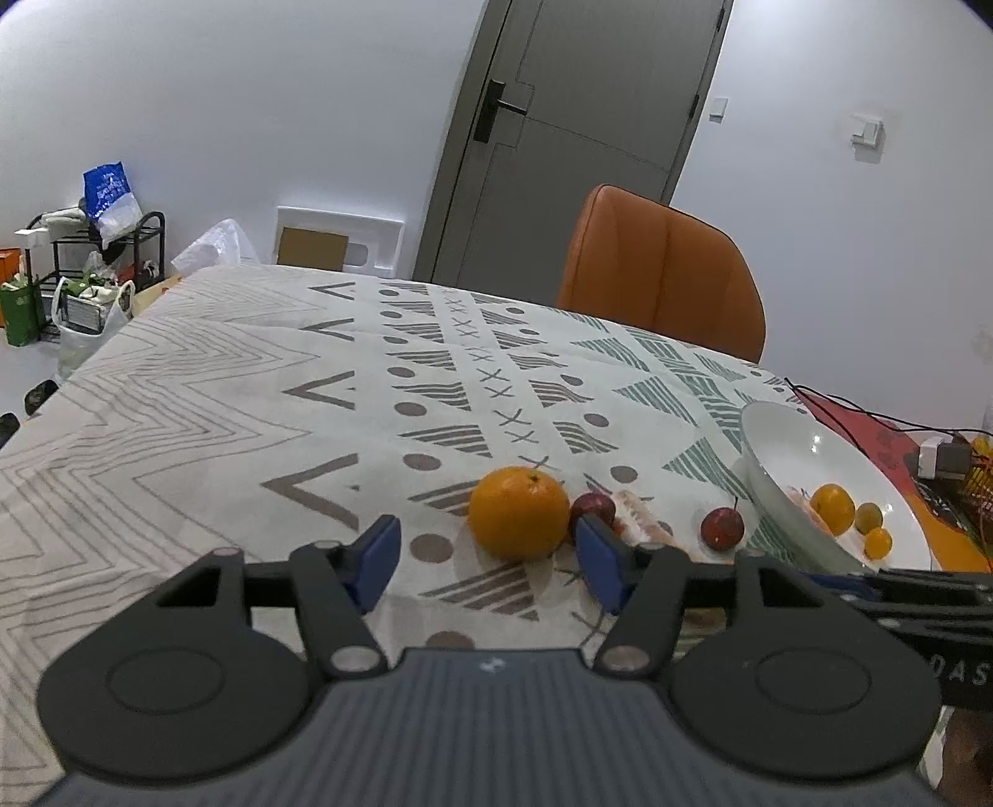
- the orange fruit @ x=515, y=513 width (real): 43 millimeters
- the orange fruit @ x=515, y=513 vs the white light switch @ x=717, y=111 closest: The orange fruit
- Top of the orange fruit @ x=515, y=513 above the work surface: 29 millimeters
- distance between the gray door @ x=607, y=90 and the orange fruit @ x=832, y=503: 1632 millimeters
